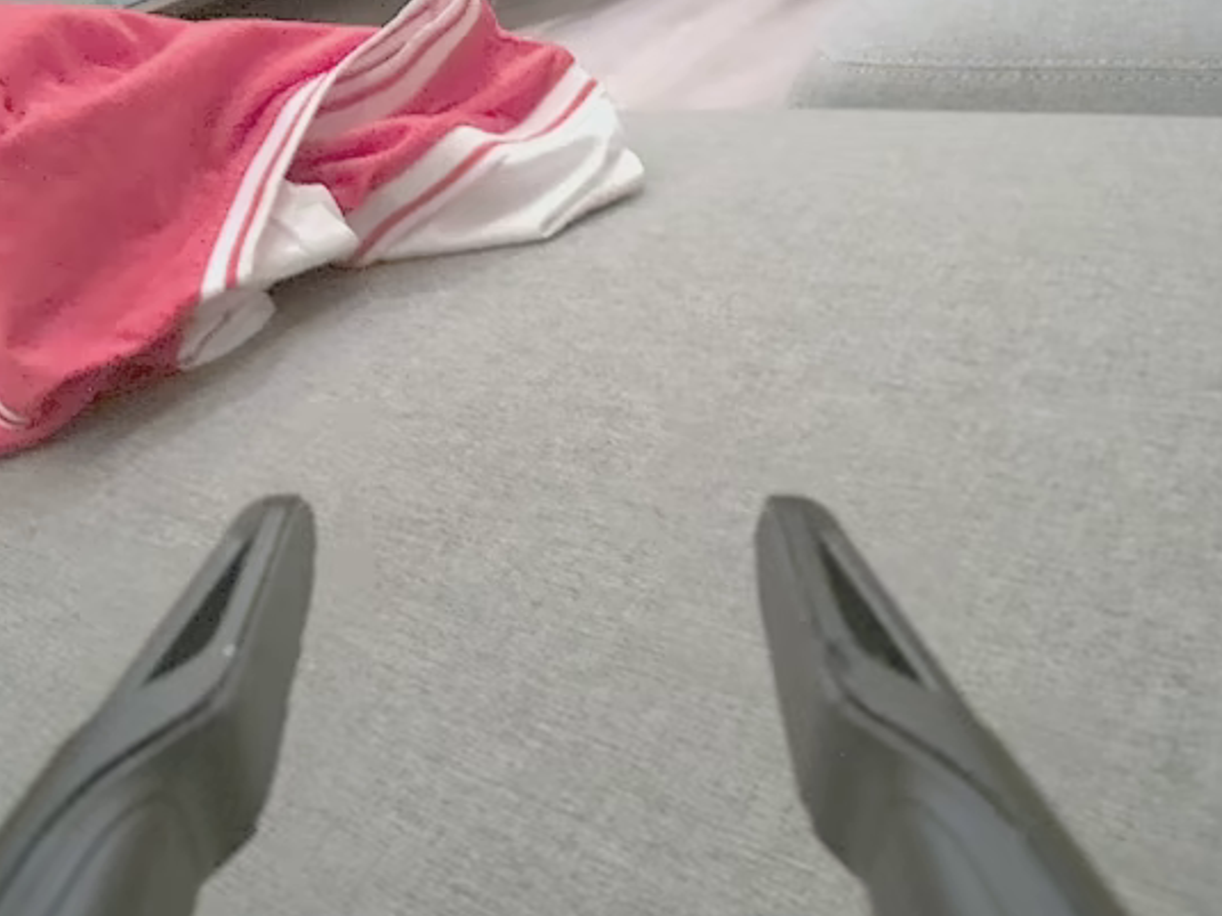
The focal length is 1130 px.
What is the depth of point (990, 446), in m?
0.236
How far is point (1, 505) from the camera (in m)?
0.310
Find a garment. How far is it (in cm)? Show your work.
Pixel: (108, 161)
Edges: (10, 5), (159, 376)
Apparent size = sqrt((159 - 10)^2 + (376 - 5)^2) = 400 px
Real size ≈ 12.1 cm
Depth = focal length * real size / apparent size = 1130 * 12.1 / 400 = 34.2 cm
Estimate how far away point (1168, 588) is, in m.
0.195
